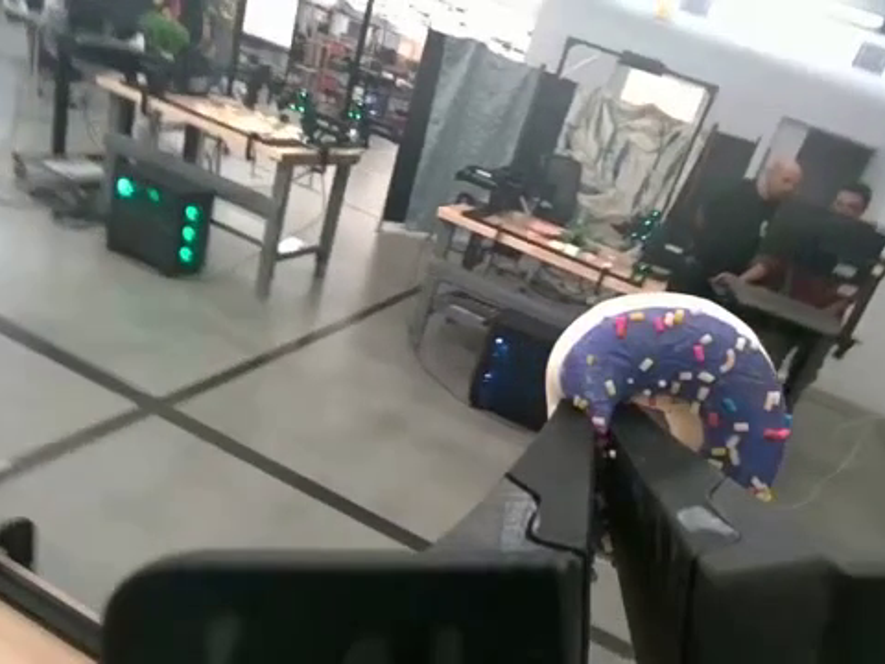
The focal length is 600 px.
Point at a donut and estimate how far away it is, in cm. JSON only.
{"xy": [657, 351], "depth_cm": 10.7}
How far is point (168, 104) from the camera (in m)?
2.616
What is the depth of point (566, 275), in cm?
290.5
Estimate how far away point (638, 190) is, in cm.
328.5
